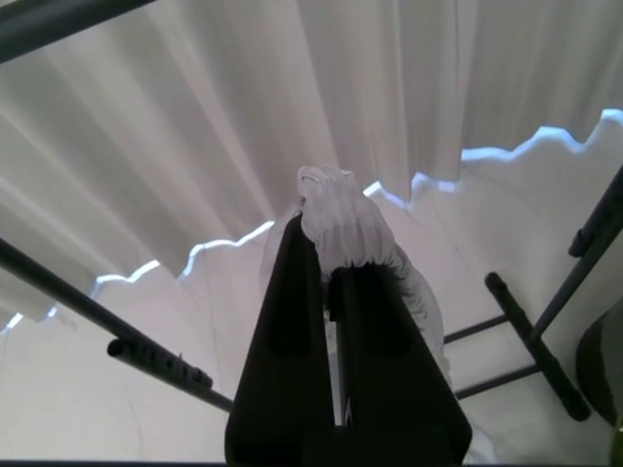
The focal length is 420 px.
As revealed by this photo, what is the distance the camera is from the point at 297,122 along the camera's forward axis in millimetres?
1149

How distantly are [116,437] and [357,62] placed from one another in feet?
4.09

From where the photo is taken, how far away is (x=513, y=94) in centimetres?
123.8

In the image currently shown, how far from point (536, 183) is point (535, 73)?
0.36m

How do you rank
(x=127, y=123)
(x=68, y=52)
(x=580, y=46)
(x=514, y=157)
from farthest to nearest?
(x=514, y=157)
(x=580, y=46)
(x=127, y=123)
(x=68, y=52)

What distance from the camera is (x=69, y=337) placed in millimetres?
1405

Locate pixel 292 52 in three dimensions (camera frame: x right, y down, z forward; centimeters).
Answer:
(-4.4, -41.8, 96.8)

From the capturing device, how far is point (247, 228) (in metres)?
1.45

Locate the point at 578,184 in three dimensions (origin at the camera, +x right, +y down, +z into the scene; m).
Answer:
(0.831, -0.152, 1.357)

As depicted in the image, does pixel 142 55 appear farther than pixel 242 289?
No

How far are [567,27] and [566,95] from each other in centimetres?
26.3

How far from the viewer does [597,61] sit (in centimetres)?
119.9

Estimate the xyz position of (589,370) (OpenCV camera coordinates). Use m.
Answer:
(0.627, 0.310, 0.979)

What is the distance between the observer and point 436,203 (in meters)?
1.42

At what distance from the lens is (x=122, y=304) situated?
143.5 centimetres

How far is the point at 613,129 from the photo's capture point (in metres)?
1.43

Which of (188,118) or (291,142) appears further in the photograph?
(291,142)

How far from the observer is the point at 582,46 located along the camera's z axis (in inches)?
45.76

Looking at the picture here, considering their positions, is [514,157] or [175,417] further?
[514,157]

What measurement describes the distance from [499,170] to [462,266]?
388 millimetres

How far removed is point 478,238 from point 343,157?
0.48m

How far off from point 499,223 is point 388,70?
611 mm

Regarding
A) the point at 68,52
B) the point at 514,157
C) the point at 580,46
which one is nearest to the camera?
the point at 68,52
